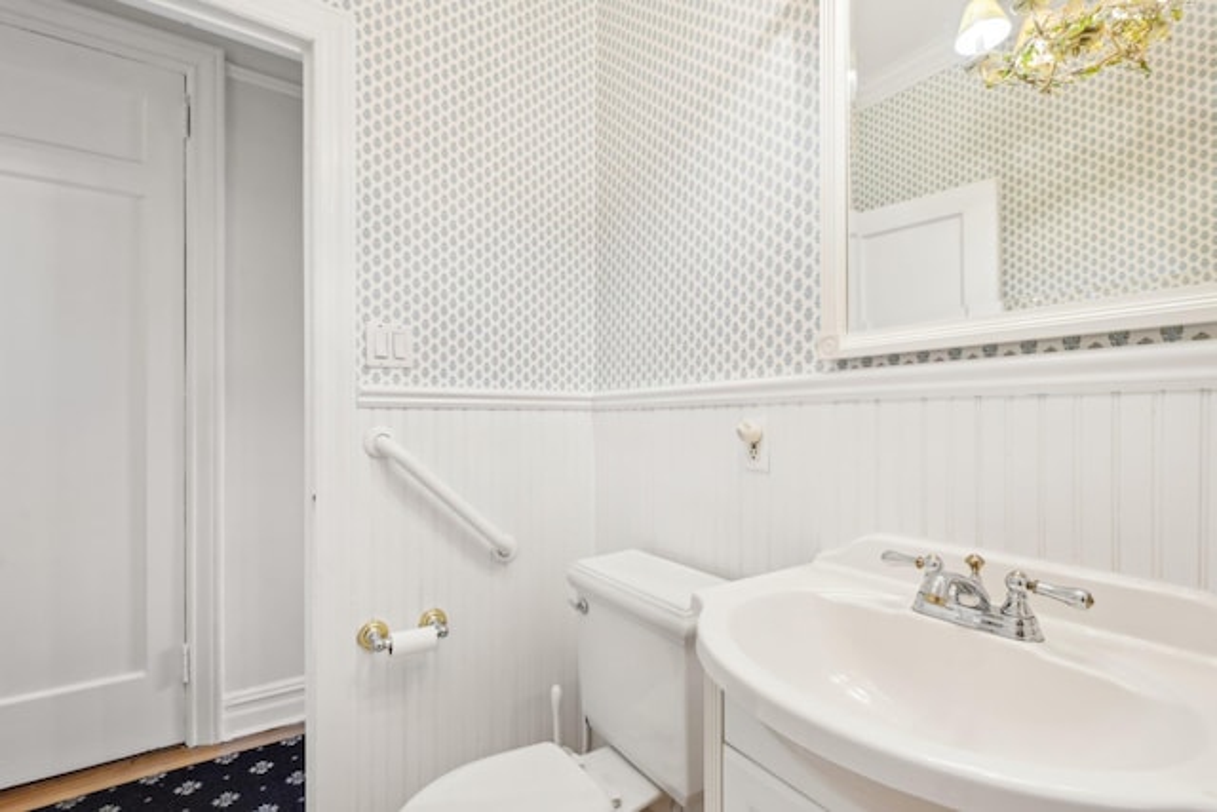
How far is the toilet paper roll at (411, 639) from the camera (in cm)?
130.1
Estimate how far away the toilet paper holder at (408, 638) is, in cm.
130.2
